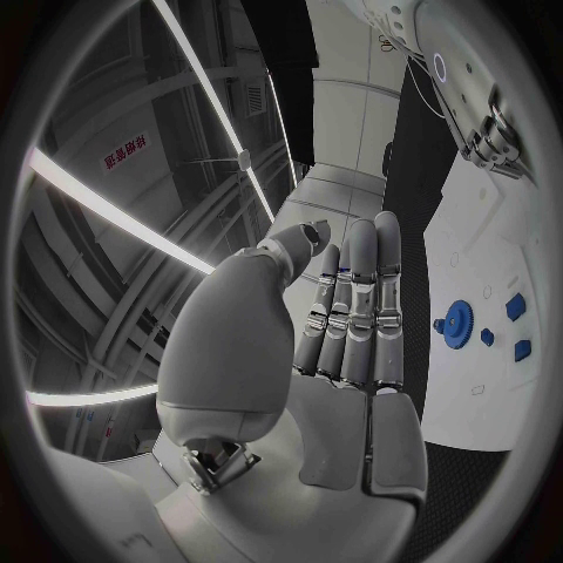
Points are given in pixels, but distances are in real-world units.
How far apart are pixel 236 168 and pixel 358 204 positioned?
7.757ft

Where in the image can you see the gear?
[456,318]

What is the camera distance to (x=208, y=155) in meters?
2.239

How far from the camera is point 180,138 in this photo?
175.7 cm

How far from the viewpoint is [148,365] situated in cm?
160.0

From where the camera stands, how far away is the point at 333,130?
1358mm

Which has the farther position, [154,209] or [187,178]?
[187,178]

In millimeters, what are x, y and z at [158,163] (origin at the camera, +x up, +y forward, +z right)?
(1160, 1406, -1532)

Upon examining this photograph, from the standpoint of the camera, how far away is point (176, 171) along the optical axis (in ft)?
6.368

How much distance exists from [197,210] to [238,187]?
3.246ft

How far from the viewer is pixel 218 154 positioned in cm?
247.9

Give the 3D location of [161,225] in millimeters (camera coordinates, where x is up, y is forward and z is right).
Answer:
(599, 1723, -1635)

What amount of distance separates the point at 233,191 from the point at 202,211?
77.5 centimetres

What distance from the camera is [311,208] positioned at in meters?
1.745

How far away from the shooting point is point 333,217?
158.4cm

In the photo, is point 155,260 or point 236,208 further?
point 236,208

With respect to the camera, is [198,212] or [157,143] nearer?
[157,143]

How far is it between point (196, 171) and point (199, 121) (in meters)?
0.702
